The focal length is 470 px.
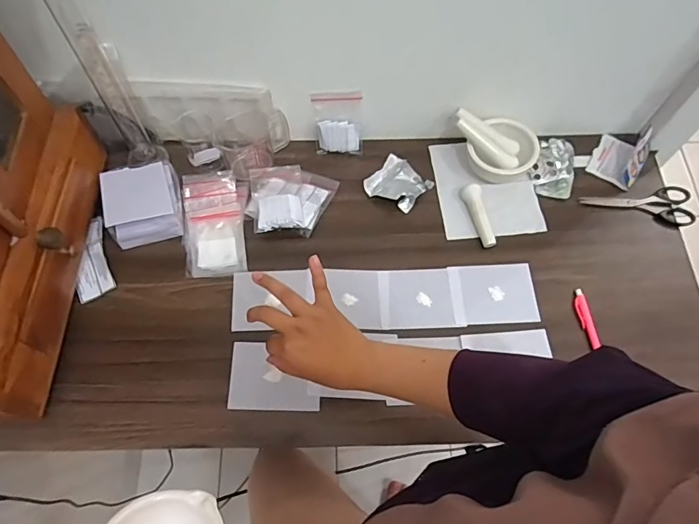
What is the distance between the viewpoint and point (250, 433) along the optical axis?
0.542 meters

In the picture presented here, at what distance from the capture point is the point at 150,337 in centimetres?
58.9

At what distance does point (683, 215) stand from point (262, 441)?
2.110 feet

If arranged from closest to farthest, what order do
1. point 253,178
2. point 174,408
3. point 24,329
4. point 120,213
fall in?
1. point 24,329
2. point 174,408
3. point 120,213
4. point 253,178

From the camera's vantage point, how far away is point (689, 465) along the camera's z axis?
22.2 centimetres

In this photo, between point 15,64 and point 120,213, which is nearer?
point 15,64

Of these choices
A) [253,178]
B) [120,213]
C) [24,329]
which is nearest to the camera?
[24,329]

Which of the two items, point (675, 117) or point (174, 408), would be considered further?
point (675, 117)

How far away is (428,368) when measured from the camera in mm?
408

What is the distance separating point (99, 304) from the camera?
1.978 feet

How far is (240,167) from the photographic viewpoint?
0.684 meters

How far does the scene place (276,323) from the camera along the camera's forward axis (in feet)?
1.536

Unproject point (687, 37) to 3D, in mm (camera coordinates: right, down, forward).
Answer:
(429, -283, 621)

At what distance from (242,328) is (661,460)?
1.543 ft

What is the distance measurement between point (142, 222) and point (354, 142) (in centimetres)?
31.7

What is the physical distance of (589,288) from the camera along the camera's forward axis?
2.012ft

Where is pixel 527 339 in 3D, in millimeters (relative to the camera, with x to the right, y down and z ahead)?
(224, 99, 586)

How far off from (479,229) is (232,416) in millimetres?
407

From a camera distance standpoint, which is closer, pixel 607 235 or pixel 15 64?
pixel 15 64

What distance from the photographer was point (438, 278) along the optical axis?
62.9 cm

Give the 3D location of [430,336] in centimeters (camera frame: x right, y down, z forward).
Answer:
(10.3, 9.7, 59.4)

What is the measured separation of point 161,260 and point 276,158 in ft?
0.754

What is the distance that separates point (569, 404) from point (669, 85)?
1.848ft
